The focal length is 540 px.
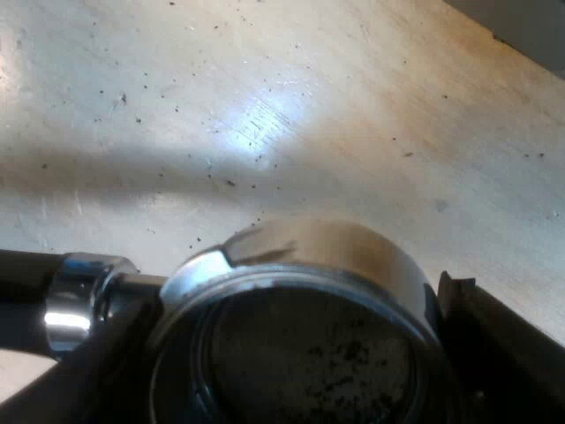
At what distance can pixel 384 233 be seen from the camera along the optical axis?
0.708 ft

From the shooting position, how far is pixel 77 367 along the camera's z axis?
80 mm

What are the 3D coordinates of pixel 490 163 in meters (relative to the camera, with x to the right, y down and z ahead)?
(0.076, -0.022, 0.206)

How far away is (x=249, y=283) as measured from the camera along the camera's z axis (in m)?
0.098

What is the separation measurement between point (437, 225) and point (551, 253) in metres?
0.045

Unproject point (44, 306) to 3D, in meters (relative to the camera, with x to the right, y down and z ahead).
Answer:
(-0.061, 0.021, 0.136)

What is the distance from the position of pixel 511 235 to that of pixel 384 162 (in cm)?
5.7

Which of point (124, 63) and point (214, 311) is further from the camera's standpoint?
point (124, 63)

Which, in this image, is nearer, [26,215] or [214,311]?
[214,311]

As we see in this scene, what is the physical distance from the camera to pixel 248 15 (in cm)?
20.2

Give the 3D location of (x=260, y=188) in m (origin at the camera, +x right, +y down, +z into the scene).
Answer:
(-0.012, -0.013, 0.216)

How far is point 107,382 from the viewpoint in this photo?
3.16 inches

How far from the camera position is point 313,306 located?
0.120 meters

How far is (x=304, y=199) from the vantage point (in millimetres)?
216

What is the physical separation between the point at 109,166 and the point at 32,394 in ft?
0.515

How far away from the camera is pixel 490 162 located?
20.6 cm

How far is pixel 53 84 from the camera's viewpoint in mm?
214

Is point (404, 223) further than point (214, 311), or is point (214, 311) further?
point (404, 223)

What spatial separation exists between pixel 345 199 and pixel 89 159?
105 millimetres

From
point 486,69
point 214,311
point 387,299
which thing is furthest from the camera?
point 486,69

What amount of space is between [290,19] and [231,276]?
133 millimetres

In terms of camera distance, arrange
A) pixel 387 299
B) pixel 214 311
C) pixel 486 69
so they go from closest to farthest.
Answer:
pixel 387 299, pixel 214 311, pixel 486 69

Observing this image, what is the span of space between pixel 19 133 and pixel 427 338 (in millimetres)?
189
